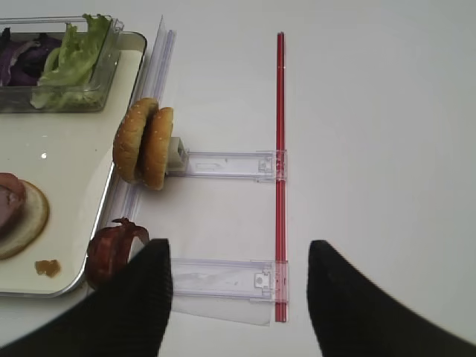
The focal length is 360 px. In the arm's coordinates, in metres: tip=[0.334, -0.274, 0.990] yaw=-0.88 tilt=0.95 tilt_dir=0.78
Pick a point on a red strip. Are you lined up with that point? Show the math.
Red strip: pixel (281, 306)
Going straight down, the gripper lands at: (267, 349)
Error right in the picture ≈ 0.014 m
Error up in the picture ≈ 0.035 m
Picture right, in the arm's axes = (cos(yaw), sin(yaw)) = (cos(-0.88), sin(-0.88)) = (0.637, -0.771)
Picture up, in the arm's axes = (-sin(yaw), cos(yaw)) = (0.771, 0.637)
Move = error right × picture right + error up × picture up = 0.014 × (0.637, -0.771) + 0.035 × (0.771, 0.637) = (0.036, 0.012) m
Goal = tip + move = (0.334, -0.274) + (0.036, 0.012) = (0.370, -0.262) m
Distance to move = √(0.036² + 0.012²) = 0.038 m
Lined up (within 0.02 m)? 0.038 ≥ 0.02, so no
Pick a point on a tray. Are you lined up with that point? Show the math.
Tray: pixel (58, 152)
Going straight down, the gripper lands at: (267, 349)
Error right in the picture ≈ -0.242 m
Error up in the picture ≈ 0.213 m
Picture right, in the arm's axes = (cos(yaw), sin(yaw)) = (cos(-0.88), sin(-0.88)) = (0.637, -0.771)
Picture up, in the arm's axes = (-sin(yaw), cos(yaw)) = (0.771, 0.637)
Move = error right × picture right + error up × picture up = -0.242 × (0.637, -0.771) + 0.213 × (0.771, 0.637) = (0.010, 0.322) m
Goal = tip + move = (0.334, -0.274) + (0.010, 0.322) = (0.344, 0.048) m
Distance to move = √(0.010² + 0.322²) = 0.322 m
Lined up (within 0.02 m)? 0.322 ≥ 0.02, so no
